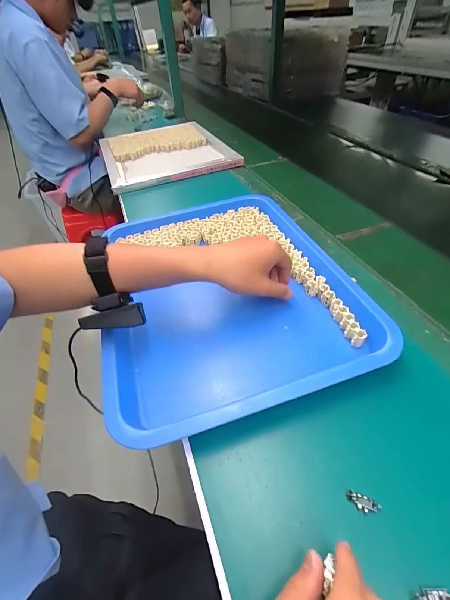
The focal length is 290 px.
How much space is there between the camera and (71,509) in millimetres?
397

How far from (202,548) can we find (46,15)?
1819mm

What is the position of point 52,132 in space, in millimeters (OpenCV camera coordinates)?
(-661, -642, 1106)

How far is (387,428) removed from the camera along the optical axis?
1.053 feet

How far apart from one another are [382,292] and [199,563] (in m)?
0.441

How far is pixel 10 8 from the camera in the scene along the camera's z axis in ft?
3.200

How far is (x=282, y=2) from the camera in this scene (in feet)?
3.516

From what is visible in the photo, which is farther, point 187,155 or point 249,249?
point 187,155

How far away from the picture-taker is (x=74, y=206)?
136.0 cm

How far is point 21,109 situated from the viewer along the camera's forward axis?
1.055 metres

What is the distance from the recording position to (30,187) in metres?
1.558

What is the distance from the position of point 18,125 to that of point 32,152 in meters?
0.103

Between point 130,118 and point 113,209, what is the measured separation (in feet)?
1.579

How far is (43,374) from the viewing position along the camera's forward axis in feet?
4.063

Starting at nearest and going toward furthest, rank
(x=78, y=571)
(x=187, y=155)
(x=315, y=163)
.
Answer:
(x=78, y=571) < (x=187, y=155) < (x=315, y=163)

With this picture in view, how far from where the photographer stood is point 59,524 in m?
0.373

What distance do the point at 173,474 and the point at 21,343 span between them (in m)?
0.801

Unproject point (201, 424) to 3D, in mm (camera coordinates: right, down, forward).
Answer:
(-22, 120, 278)

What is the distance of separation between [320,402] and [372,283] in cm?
22.1

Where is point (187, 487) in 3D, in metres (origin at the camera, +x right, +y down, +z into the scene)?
(-0.108, 0.535, 0.824)

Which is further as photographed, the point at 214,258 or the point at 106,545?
the point at 106,545

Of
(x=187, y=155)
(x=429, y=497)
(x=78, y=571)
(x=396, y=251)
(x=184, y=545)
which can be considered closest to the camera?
(x=429, y=497)

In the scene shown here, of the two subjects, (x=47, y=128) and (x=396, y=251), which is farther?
(x=47, y=128)
